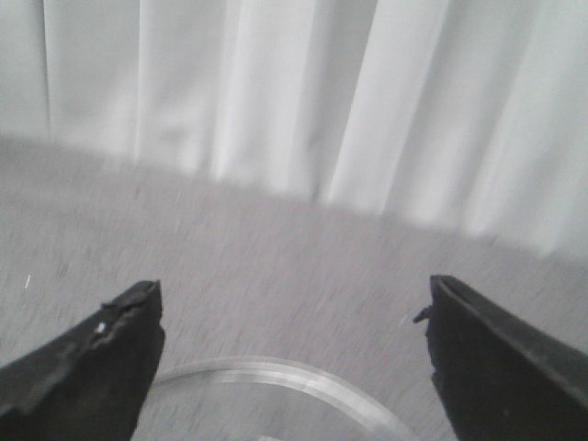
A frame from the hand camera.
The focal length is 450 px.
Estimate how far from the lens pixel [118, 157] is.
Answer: 65.2cm
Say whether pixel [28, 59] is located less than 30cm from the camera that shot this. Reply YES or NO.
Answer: NO
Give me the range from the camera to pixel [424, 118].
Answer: 53.8cm
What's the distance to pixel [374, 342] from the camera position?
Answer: 37.1cm
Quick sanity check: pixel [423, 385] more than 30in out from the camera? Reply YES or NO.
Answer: NO
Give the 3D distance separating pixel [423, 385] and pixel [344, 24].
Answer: 39.3cm
